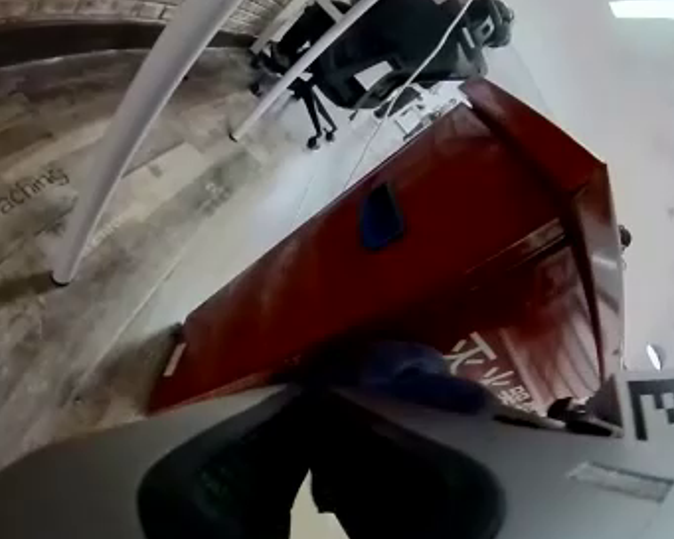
Question: Which would the camera see as farther away: the surface at (95, 421) or the surface at (82, 68)?
Answer: the surface at (82, 68)

Question: Which is further into the scene, the surface at (418, 52) or the surface at (115, 362)?
Answer: the surface at (418, 52)

Question: From the camera, how far is the surface at (534, 36)? Round it.
Answer: about 271 centimetres

